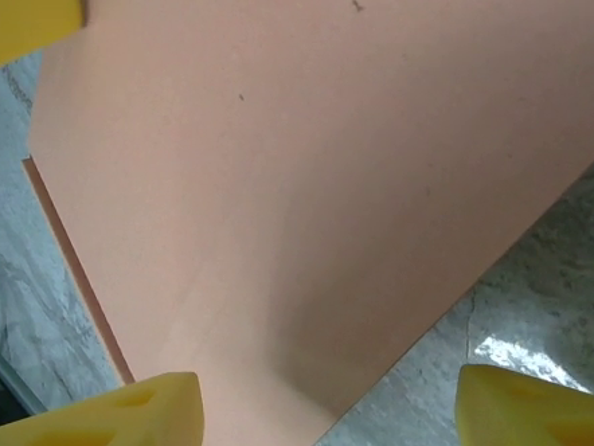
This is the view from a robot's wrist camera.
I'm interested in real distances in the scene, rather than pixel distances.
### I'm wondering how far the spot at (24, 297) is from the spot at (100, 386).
11.1 cm

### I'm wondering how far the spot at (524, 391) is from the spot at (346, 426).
7.8 cm

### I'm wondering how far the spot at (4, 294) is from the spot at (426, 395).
35.3 cm

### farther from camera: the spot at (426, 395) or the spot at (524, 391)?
the spot at (426, 395)

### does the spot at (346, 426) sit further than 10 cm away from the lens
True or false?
true

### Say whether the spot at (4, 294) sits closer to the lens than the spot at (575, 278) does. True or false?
false

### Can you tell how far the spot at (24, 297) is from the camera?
34.9 cm

